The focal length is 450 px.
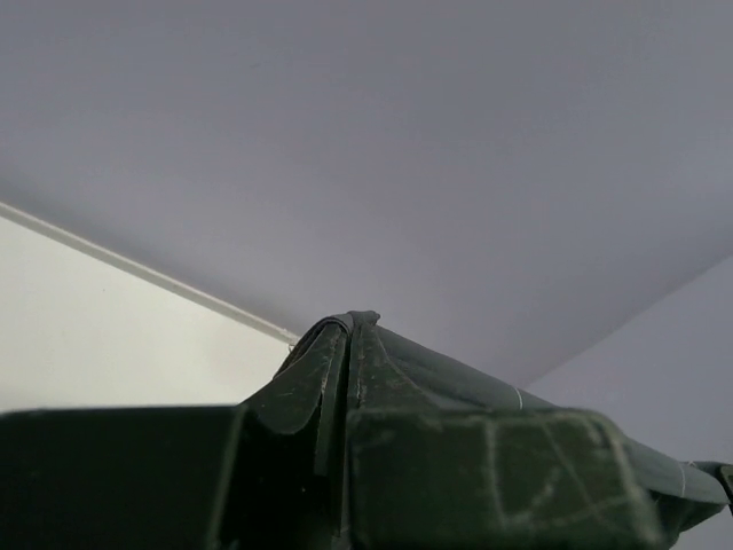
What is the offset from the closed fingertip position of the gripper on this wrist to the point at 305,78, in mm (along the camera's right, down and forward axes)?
(-73, -264, 396)

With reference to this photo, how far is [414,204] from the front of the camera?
67.8 centimetres

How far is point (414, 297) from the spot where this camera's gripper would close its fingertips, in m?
0.66

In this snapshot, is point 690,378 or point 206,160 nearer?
point 206,160

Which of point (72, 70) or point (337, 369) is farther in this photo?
point (72, 70)

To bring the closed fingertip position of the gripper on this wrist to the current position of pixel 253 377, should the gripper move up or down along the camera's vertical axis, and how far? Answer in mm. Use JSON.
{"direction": "down", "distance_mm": 137}

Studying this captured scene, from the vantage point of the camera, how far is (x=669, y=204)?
733 mm

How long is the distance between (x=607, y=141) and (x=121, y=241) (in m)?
0.73

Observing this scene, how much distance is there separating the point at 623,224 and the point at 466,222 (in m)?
0.28

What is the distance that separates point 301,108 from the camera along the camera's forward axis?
56.7 centimetres

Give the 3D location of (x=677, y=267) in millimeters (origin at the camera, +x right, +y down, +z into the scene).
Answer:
(578, -26, 832)

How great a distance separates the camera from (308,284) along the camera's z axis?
2.474ft

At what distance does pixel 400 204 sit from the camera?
675mm

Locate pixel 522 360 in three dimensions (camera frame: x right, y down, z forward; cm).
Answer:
(32.9, 16.9, 95.9)

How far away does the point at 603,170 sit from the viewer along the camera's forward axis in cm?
67.5

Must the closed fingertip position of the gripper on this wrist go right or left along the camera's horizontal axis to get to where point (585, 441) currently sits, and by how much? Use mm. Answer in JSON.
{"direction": "right", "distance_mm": 22}

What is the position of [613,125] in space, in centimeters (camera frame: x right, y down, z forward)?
(34.5, -22.1, 62.8)

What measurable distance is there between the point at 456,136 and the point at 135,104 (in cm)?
41.2

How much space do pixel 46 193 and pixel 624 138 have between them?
0.81 metres

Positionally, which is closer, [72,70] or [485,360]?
[72,70]

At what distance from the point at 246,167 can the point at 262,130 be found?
0.193 ft

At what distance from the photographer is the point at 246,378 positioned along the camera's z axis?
704 millimetres

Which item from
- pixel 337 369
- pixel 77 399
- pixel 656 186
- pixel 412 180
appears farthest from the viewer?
pixel 656 186

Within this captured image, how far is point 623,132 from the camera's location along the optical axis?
63.9 cm

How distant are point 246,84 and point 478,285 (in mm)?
497

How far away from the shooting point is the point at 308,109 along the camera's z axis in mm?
569

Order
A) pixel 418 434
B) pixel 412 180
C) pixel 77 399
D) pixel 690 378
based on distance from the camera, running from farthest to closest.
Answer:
pixel 690 378 > pixel 412 180 > pixel 77 399 > pixel 418 434
